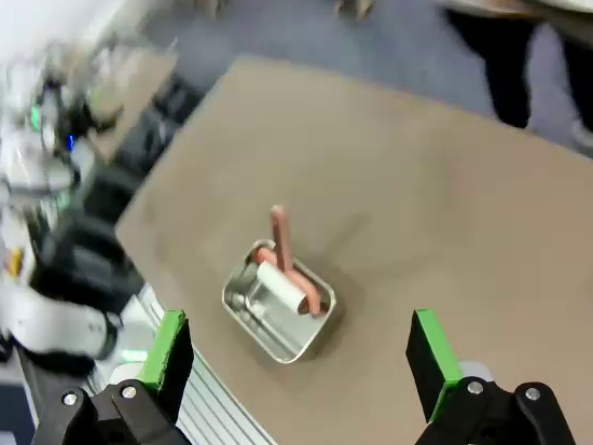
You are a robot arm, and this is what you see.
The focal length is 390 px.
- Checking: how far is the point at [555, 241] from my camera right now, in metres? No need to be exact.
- The depth is 0.43 m.
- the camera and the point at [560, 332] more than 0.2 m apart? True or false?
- true
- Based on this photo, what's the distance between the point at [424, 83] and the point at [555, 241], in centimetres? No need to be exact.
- Roughly 143 cm in a straight line.
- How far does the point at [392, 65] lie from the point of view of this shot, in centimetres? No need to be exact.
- It's 181 cm away.
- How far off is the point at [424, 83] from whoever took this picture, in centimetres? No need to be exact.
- 166 cm from the camera.
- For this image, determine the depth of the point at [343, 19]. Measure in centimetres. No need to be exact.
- 218 cm or so.
